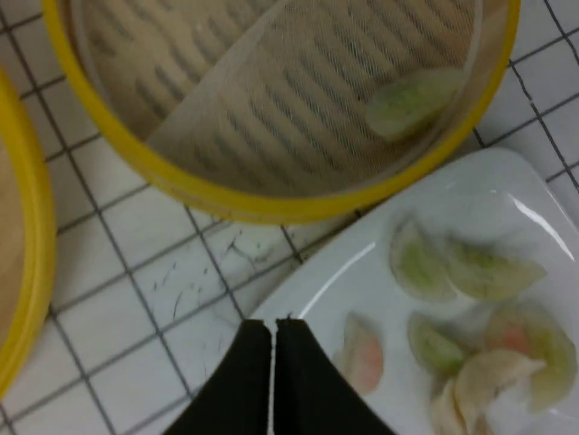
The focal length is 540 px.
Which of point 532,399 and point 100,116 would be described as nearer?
point 100,116

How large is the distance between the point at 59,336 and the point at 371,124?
0.738 feet

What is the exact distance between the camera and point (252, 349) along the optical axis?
0.099 metres

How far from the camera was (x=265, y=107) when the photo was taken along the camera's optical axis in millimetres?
324

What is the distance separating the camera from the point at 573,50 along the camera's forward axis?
0.404 meters

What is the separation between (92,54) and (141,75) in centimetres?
2.8

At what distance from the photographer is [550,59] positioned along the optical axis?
0.399m

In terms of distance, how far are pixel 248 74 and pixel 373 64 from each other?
0.261ft

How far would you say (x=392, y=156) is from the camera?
33.1 cm

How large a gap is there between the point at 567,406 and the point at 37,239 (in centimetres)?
33.5

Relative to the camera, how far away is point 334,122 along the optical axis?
338mm

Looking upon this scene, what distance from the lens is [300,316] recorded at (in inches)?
12.88

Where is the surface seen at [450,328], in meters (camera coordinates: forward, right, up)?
(0.343, 0.099, -0.069)

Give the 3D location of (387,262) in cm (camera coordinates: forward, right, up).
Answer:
(34.4, 6.1, -2.8)

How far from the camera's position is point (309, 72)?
0.332 meters

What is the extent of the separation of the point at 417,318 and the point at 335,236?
72 millimetres

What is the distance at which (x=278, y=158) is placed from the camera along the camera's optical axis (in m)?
0.330

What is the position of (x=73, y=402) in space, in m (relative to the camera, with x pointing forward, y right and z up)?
(0.308, -0.124, -0.106)
